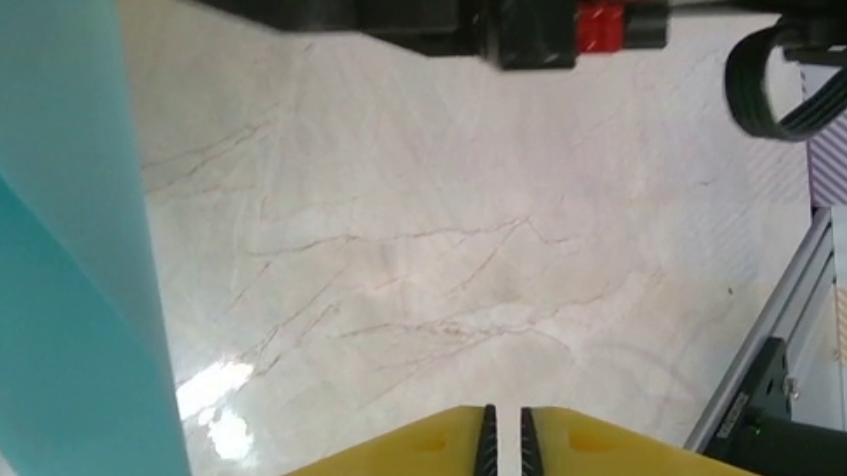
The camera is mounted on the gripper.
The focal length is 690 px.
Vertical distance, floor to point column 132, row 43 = 0 inches
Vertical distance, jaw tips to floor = 3 inches
